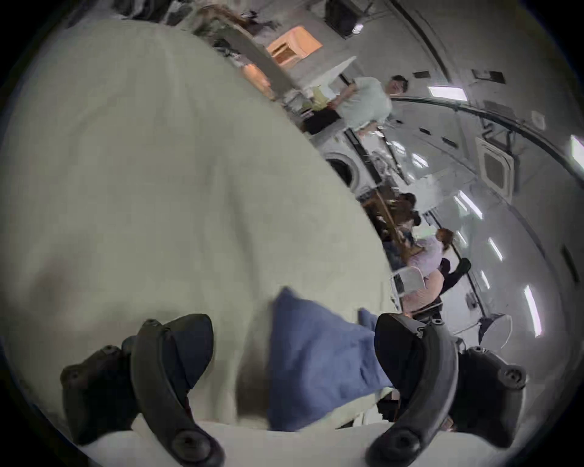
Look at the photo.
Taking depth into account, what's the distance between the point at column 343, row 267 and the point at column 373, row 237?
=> About 25.5 inches.
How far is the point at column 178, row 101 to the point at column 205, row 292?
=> About 9.8 inches.
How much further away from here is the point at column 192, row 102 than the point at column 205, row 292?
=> About 2.7 inches.
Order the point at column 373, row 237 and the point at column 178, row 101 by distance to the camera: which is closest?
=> The point at column 178, row 101.
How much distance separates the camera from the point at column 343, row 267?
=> About 13.4 inches.
